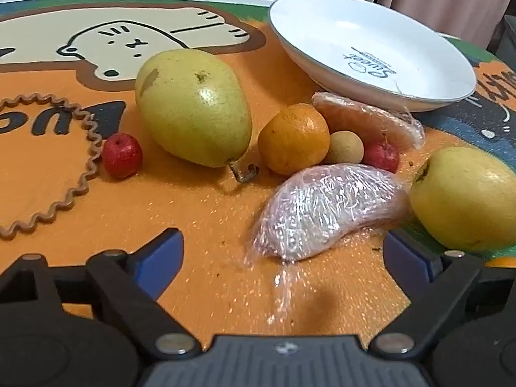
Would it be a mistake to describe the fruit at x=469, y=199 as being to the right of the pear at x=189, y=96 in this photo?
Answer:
No.
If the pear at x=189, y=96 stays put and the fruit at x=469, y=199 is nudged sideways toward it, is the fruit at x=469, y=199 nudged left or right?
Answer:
Left.
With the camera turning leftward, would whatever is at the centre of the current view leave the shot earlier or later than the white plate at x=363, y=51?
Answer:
Later.
